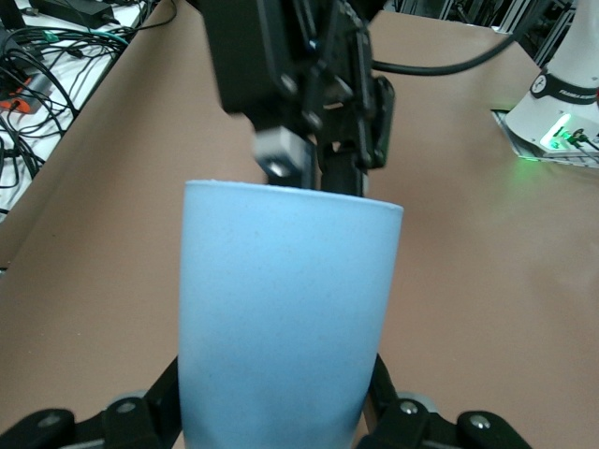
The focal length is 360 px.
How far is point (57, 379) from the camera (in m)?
0.398
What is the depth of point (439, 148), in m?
0.804
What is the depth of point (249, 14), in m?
0.158
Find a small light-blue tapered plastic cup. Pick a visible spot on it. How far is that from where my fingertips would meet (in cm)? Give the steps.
Where the fingertips would meet: at (279, 365), depth ≈ 16.4 cm
Small light-blue tapered plastic cup: at (287, 267), depth ≈ 11.2 cm
Ahead = object depth - fingertip depth = 11.2 - 16.4 = -5.2 cm
Right of the fingertips ≈ 0.6 cm
Down from the fingertips ≈ -5.0 cm
Total distance = √(ahead² + right² + down²) = √((-5.2)² + 0.6² + (-5.0)²) = 7.2 cm
